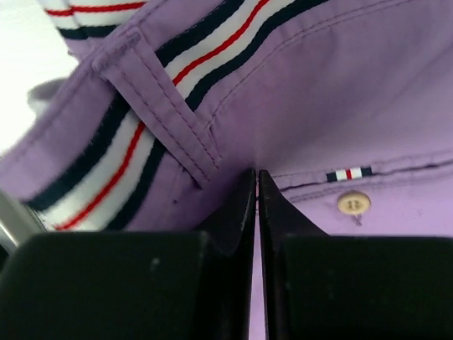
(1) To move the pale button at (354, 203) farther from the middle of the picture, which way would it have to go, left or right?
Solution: Right
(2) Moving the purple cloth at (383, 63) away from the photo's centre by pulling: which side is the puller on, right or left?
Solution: Right
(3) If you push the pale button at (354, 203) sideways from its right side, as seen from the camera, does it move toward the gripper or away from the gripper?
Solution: Toward the gripper
